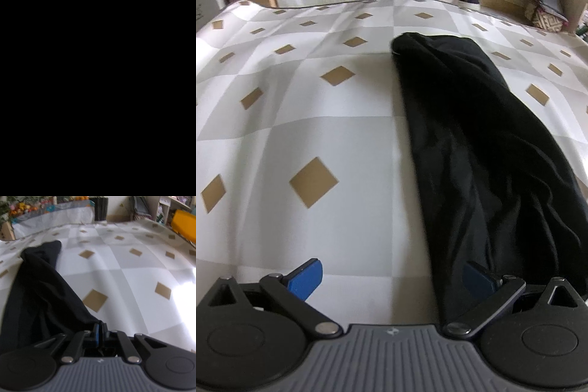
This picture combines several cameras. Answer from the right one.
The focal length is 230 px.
the long garment bunched lengthwise at column 475, row 157 further than 0.15m from cam
1: No
2: Yes
2: Yes
Which one is closer up, the surface at column 413, row 119 or the surface at column 319, row 30?
1: the surface at column 319, row 30
2: the surface at column 413, row 119
2: the surface at column 413, row 119
For this image, determine the depth of the surface at column 568, row 268.
1: 0.178m
2: 0.102m
3: 0.058m
4: 0.033m
1: 0.178m
How far off is the surface at column 504, row 221 from whoever took this picture?
1: 0.343m
2: 0.207m
2: 0.207m
In this photo, does the surface at column 359, row 226 lie less than 0.1m from the point the shot was taken from?
1: No
2: Yes
1: No
What's the range from the camera to the surface at column 391, row 341?
1: 0.081m
2: 0.051m
3: 0.032m
4: 0.020m
2: 0.051m
From where this photo was taken, how far away is the surface at column 335, row 27?
1: 0.473m
2: 1.392m
3: 0.812m
1: 0.473m
